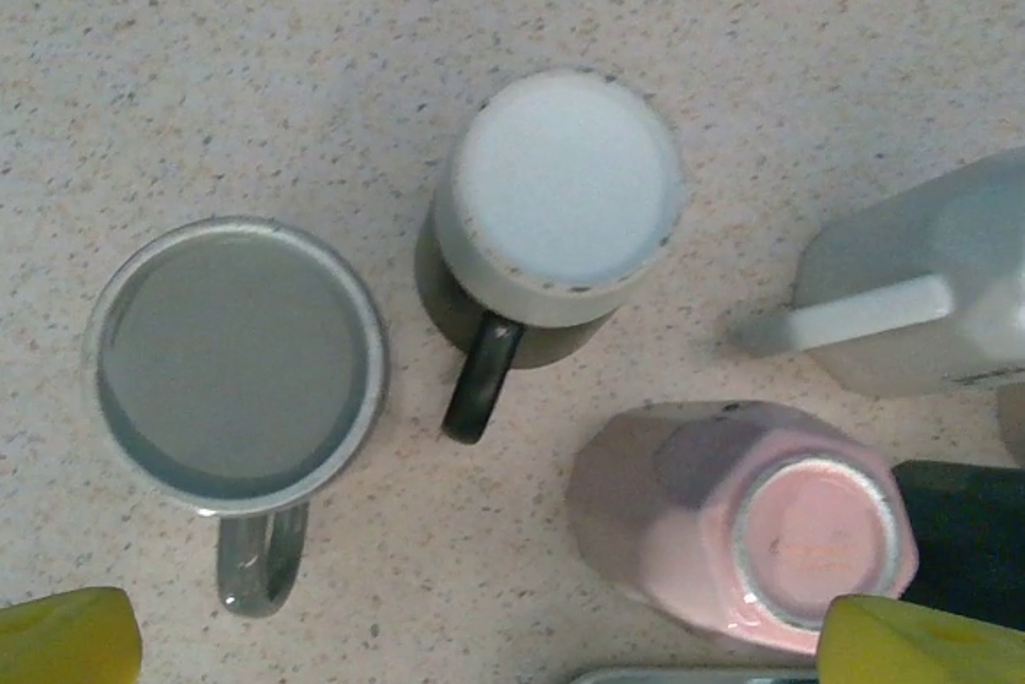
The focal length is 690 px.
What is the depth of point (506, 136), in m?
0.193
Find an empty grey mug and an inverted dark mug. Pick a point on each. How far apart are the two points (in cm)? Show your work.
Empty grey mug: at (237, 361), depth ≈ 17.4 cm
Inverted dark mug: at (555, 220), depth ≈ 19.2 cm
Difference in the image plane ≈ 9.2 cm
Depth difference = 19.2 − 17.4 = 1.8 cm
Straight-line distance = √(difference in the image plane² + depth difference²) = √(9.2² + 1.8²) = 9.4 cm
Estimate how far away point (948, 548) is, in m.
0.244
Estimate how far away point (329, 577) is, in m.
0.279
